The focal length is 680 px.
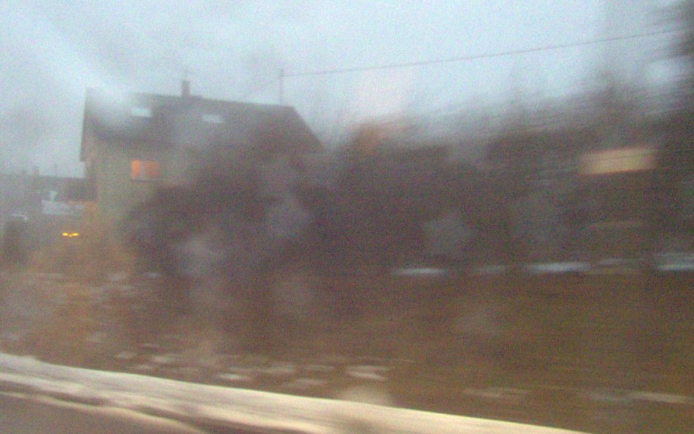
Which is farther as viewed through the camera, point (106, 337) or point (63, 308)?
point (63, 308)

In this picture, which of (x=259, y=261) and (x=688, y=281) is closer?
(x=688, y=281)

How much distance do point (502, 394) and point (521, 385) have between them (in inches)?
8.4

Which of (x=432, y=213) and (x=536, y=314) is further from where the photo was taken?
(x=432, y=213)

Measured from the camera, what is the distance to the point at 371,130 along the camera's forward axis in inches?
390

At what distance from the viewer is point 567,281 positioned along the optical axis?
329 inches

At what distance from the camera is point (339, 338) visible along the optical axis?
29.4 ft

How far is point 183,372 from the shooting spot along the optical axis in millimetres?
9645

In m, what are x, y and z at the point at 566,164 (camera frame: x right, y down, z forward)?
(2.41, -0.55, 8.16)

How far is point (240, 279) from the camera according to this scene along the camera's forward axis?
36.5 feet

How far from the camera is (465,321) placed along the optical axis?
835 cm

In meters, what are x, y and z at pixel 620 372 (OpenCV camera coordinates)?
(2.61, 1.48, 6.95)

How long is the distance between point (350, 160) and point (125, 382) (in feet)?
14.4

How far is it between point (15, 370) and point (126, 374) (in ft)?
6.76

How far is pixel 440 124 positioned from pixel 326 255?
2607 millimetres

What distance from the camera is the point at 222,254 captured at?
11.9 metres

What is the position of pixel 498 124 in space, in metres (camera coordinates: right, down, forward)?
(1.80, -1.08, 8.77)

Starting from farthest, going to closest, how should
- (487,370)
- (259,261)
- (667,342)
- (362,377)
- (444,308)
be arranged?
(259,261), (444,308), (362,377), (487,370), (667,342)

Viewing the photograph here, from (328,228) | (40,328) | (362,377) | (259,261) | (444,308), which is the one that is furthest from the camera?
(40,328)

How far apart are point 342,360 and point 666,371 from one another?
349 cm

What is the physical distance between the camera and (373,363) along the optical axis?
8.33 metres

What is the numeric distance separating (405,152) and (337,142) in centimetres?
119

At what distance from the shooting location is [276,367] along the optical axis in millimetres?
8941
